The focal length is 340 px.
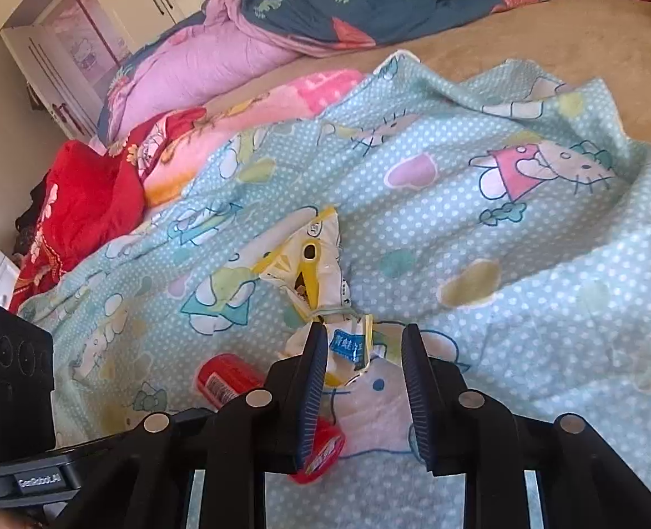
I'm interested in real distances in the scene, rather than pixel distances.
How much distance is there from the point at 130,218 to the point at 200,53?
69.8 centimetres

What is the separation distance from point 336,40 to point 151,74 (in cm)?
64.3

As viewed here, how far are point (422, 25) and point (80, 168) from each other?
2.261ft

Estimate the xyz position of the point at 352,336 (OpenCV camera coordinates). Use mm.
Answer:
(13, 35, 163)

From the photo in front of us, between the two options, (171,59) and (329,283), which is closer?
(329,283)

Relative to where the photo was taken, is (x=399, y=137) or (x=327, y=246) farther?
(x=399, y=137)

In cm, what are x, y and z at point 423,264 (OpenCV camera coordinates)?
(5.7, 0.0, 19.1)

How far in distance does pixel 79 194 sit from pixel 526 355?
0.64m

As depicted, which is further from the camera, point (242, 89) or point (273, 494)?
point (242, 89)

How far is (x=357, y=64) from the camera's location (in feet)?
1.81

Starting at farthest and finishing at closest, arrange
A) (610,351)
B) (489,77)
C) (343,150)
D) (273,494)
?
(489,77)
(343,150)
(273,494)
(610,351)

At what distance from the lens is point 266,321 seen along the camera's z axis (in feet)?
0.74

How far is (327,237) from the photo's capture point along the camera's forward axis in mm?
194

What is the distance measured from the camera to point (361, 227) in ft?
0.71

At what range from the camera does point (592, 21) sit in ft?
1.08

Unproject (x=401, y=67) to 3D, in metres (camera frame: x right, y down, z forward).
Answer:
(0.074, -0.204, 0.305)

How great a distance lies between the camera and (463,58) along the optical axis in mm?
394

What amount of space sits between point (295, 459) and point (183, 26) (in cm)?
128.1

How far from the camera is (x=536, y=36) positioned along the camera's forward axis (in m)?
0.36

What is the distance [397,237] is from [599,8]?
71.2 centimetres

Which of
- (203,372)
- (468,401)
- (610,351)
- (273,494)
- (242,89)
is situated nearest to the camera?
(468,401)

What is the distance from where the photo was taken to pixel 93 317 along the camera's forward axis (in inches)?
14.02

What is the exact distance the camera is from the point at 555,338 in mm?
127
